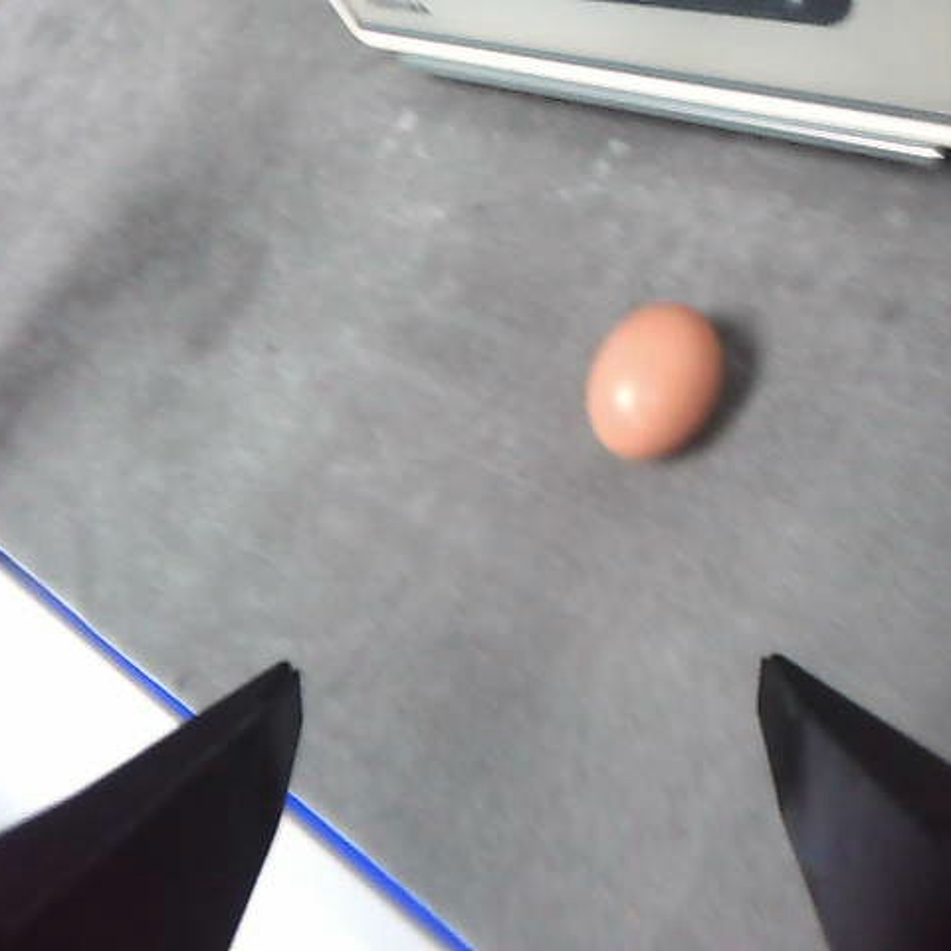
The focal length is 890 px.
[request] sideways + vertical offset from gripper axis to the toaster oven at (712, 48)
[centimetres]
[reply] right 6.7 cm and up 9.8 cm
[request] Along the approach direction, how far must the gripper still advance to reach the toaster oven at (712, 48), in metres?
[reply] 0.262 m
